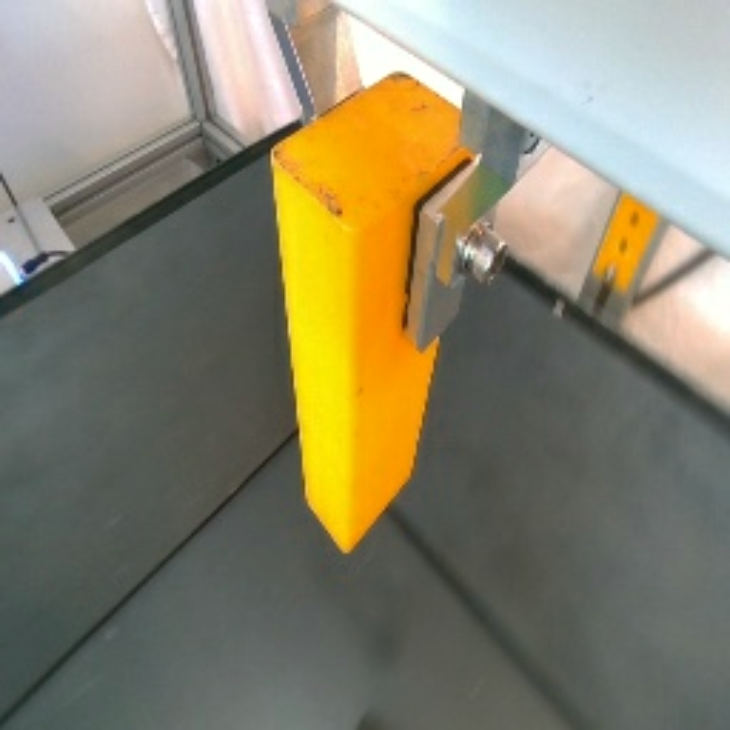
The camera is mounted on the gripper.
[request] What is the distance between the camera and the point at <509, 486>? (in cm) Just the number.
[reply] 38.7
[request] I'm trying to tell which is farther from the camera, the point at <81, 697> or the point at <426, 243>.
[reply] point at <81, 697>
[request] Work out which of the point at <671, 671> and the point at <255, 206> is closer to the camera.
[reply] point at <671, 671>
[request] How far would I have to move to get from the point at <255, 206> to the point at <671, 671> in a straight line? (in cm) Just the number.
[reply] 46.7
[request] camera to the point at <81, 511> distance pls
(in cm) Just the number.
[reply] 38.7
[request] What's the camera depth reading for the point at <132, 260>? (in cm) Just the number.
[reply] 40.6
